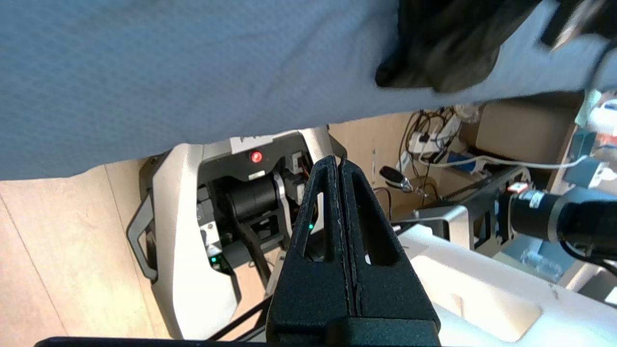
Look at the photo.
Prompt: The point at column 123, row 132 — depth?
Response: 270 mm.

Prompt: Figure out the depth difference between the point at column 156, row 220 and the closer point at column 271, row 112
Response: 293 mm.

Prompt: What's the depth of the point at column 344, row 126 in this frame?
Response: 1138 mm.

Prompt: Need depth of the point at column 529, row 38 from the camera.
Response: 593 mm.

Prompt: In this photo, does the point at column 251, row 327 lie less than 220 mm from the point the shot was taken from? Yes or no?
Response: No.

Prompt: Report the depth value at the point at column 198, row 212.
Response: 694 mm.

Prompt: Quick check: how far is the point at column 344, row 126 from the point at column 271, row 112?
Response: 818 mm.

